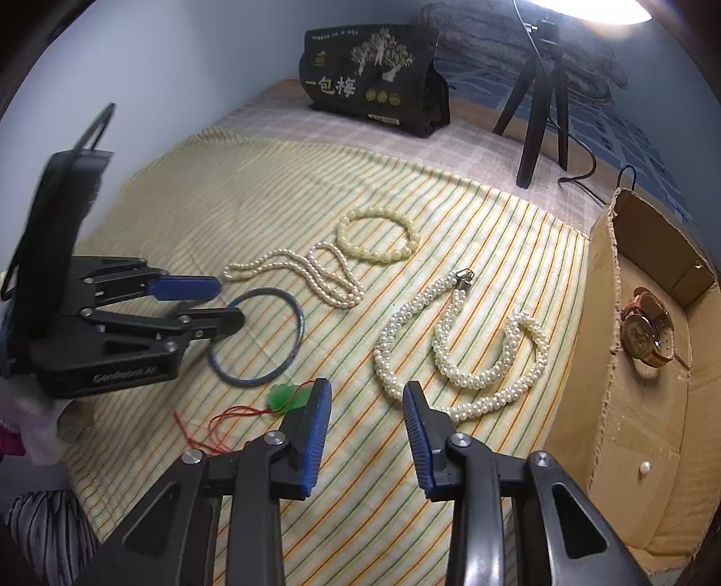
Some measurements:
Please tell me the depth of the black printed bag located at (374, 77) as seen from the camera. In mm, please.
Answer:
252 mm.
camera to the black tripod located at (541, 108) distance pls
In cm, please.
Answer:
It's 17.9 cm away.
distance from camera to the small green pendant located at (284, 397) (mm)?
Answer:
It's roughly 150 mm from the lens.
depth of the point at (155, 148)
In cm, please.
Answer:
33.1 cm or so.
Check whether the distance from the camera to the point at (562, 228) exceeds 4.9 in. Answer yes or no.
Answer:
yes
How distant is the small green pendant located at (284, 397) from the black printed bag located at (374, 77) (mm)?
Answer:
That's roughly 362 mm.
